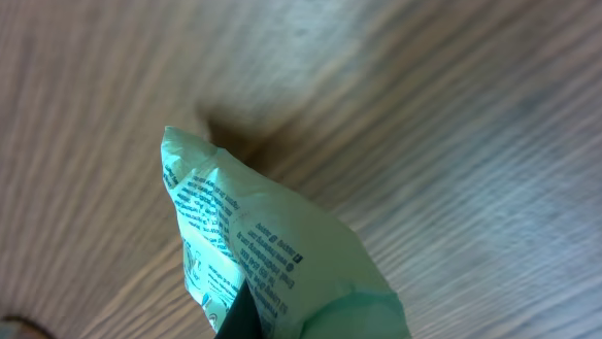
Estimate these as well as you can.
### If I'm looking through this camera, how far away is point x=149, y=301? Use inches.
Approximately 8.9 in.

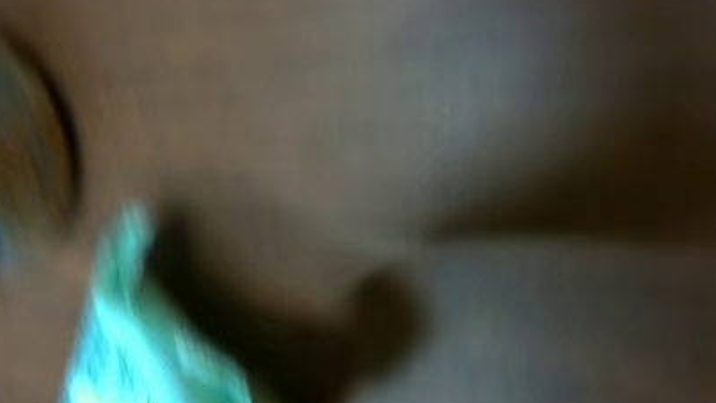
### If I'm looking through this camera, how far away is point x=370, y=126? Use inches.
Approximately 4.5 in.

